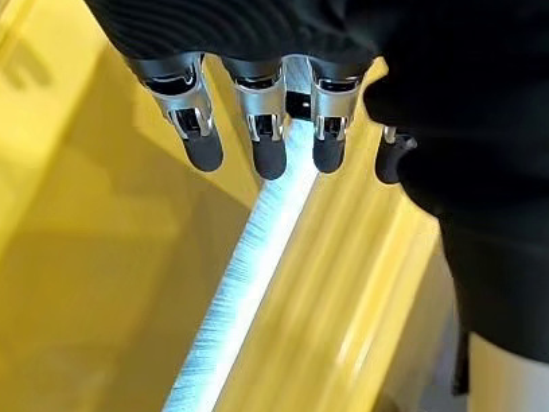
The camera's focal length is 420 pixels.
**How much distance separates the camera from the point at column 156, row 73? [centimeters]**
11.8 cm from the camera.

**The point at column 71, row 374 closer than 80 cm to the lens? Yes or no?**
Yes.

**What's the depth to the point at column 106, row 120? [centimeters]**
The depth is 39.4 cm.

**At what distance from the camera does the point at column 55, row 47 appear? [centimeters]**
Looks like 35.4 cm.

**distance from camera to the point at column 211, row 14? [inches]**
About 3.3 in.

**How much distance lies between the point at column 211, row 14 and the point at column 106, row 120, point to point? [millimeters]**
It comes to 341 mm.

